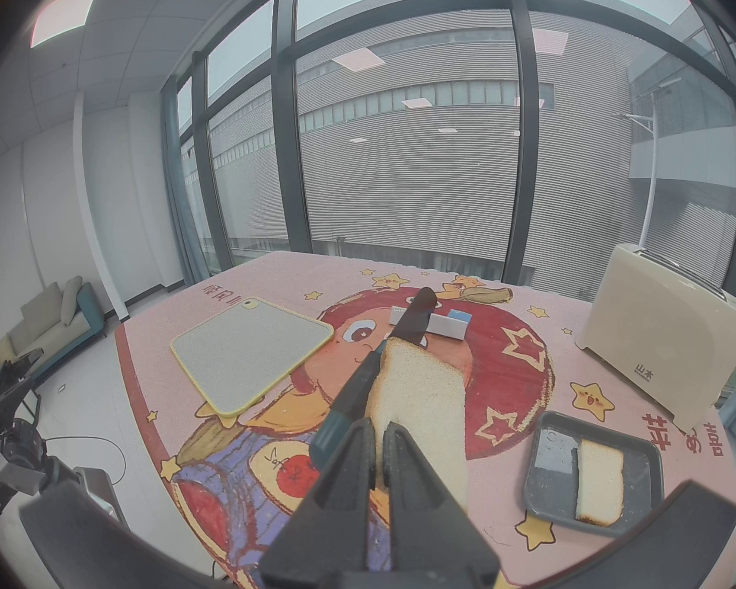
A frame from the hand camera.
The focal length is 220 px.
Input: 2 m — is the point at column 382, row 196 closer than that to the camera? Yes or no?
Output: yes
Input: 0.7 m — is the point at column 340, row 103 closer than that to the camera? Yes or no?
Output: no
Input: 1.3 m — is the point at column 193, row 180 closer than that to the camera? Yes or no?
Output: no
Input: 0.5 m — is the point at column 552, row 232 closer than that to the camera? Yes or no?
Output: no
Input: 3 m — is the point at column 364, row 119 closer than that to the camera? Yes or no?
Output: yes
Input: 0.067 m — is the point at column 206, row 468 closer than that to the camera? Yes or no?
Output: no
